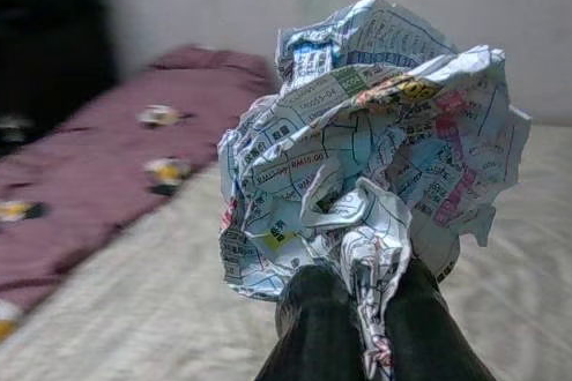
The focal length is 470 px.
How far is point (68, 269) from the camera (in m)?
0.712
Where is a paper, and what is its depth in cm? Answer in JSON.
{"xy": [385, 147], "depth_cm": 10.4}
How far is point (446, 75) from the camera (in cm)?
9.8
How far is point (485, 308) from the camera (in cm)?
60.2
